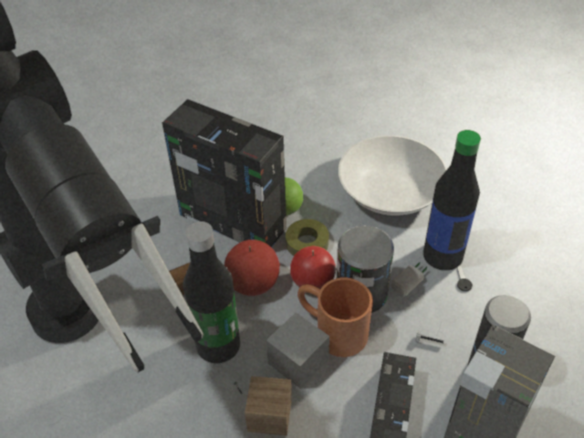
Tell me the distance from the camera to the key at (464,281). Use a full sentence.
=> The camera is separated from the key at (464,281) by 103.4 cm.
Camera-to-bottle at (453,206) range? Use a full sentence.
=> The distance from the camera to the bottle at (453,206) comes out to 95.2 cm.
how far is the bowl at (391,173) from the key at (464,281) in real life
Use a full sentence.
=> The estimated distance from the bowl at (391,173) to the key at (464,281) is 23.6 cm.
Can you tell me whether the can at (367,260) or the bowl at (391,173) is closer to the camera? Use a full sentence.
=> Measured from the camera, the closer of the can at (367,260) and the bowl at (391,173) is the can.
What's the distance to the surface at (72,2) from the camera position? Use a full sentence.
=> The camera sees the surface at (72,2) at a depth of 155.6 cm.
